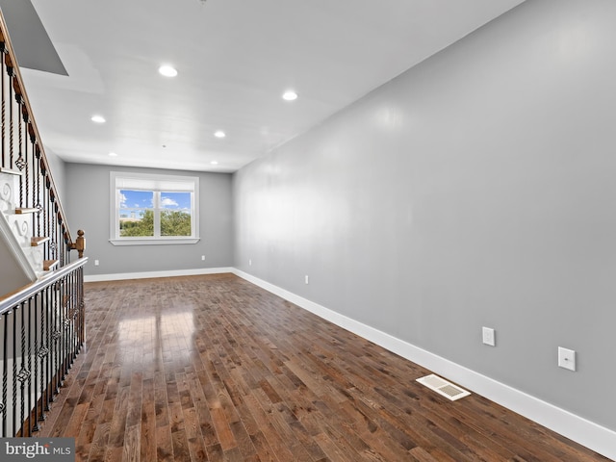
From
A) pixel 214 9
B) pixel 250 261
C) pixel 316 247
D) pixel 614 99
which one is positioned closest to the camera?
pixel 614 99

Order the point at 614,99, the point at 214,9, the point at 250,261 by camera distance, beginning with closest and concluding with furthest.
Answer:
the point at 614,99 → the point at 214,9 → the point at 250,261

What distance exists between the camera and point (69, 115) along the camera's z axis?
12.9ft

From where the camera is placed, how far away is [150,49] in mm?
2508

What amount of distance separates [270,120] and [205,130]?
1.05 metres

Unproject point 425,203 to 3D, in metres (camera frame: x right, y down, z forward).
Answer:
(0.98, -0.23, 2.70)

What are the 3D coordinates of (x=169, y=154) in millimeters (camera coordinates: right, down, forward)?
(-2568, -1422, 6035)

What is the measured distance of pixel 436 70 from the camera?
2.60 meters

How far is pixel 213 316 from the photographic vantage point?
14.0 ft

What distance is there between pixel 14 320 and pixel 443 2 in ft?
9.84

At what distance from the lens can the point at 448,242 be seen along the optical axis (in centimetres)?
252

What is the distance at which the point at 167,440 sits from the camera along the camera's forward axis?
70.6 inches

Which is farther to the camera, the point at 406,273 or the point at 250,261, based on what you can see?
the point at 250,261

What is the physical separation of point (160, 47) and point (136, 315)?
3343mm

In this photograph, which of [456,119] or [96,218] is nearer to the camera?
[456,119]

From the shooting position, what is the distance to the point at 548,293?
6.28ft

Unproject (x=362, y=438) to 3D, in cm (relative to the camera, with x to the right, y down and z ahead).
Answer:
(30, 115, 181)

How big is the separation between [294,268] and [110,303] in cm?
288

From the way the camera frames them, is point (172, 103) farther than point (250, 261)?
No

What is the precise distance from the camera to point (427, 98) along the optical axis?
2.68m

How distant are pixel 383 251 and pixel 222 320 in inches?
86.9

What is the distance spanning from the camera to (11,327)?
2324 mm

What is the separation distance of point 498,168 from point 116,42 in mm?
2878
